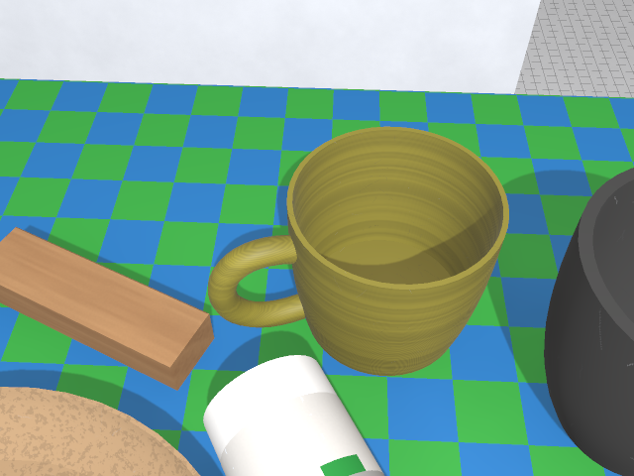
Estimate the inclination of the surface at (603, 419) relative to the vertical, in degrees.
Approximately 8°.
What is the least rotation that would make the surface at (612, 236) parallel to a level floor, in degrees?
Approximately 86°.
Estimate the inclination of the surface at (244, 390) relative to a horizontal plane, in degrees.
Approximately 20°.
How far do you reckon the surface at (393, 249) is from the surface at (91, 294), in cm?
Approximately 12.4 cm.
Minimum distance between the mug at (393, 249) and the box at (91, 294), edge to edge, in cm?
Approximately 0.8 cm.
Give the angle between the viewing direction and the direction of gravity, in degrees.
Approximately 40°.
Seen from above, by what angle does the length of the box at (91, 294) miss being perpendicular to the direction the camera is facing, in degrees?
Approximately 27°.
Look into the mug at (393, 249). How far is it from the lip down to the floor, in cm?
Approximately 5.8 cm.
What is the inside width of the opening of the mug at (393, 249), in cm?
Approximately 7.1 cm.
